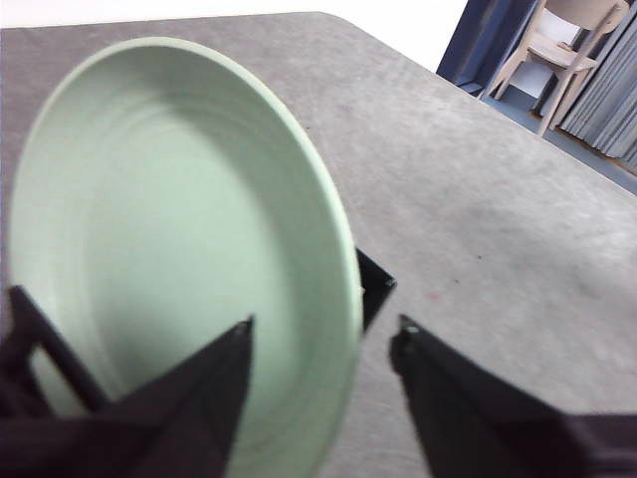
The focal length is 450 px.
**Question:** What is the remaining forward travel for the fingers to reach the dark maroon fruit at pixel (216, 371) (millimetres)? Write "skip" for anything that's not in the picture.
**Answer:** skip

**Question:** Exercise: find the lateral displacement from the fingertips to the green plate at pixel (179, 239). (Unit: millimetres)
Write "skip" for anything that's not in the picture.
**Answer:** Left: 73mm.

